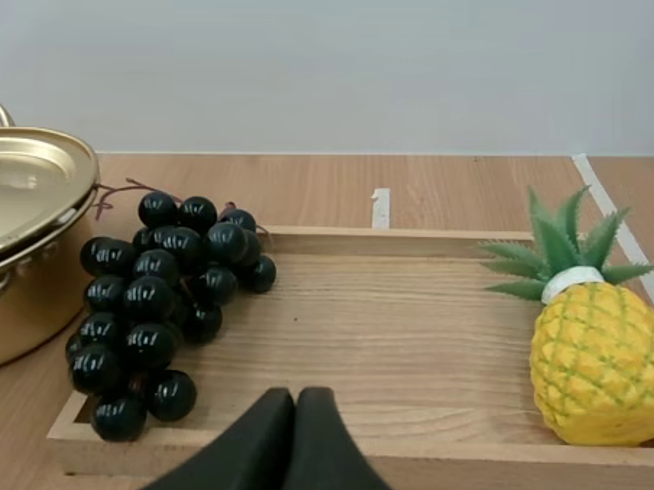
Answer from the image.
- Range to the toy pineapple @ 606,360? Round it. Say it as you would aloud.
- Twenty centimetres
- What's the length of the vector from the toy pineapple @ 606,360 to the spot at 60,77? Round it. Say it as you would aloud.
- Forty-six centimetres
- How far does the spot at 60,77 lie from the point of view of this shot? Round it. Say it as you would aloud.
- Forty-seven centimetres
